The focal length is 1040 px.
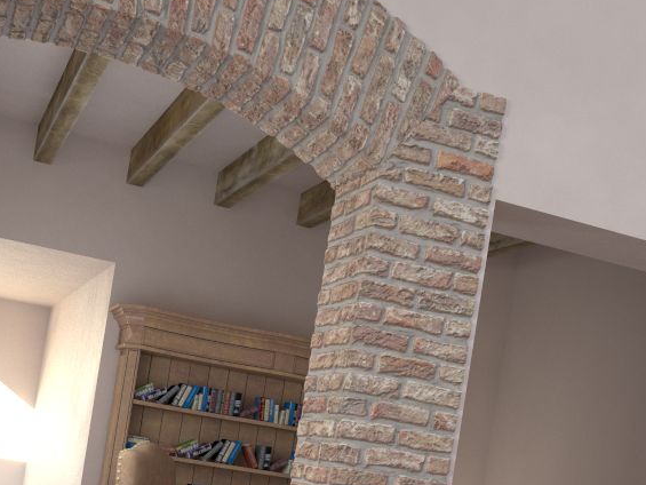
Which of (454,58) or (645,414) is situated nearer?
(454,58)

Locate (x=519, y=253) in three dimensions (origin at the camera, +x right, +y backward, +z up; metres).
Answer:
(1.32, -7.14, -0.09)

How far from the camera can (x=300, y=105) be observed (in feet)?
11.5

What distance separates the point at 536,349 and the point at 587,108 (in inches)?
118

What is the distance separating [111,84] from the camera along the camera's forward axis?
5.20 metres

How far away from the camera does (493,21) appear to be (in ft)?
12.5

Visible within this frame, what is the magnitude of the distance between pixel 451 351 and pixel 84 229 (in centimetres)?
313

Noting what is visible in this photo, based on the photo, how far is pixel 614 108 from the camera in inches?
155

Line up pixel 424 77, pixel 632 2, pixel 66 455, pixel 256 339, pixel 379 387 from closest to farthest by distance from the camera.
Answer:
1. pixel 379 387
2. pixel 424 77
3. pixel 632 2
4. pixel 256 339
5. pixel 66 455

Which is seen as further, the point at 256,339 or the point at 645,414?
the point at 256,339

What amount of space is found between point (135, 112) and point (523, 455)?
3124 millimetres

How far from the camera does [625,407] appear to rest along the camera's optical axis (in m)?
5.69

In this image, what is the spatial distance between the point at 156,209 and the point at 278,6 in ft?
9.63

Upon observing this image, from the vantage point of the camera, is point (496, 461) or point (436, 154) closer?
point (436, 154)

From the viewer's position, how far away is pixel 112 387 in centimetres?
598

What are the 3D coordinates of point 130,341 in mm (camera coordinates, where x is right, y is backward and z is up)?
(-1074, -5782, -546)

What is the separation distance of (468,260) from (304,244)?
3014 mm

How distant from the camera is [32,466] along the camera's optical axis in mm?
8051

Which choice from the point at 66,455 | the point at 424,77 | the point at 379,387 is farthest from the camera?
the point at 66,455

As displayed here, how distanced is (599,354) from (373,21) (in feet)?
10.3

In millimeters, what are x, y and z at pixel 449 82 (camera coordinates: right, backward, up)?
(423, -3684, 517)

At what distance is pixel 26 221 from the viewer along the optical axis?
5.95m

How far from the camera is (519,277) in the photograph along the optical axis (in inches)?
278
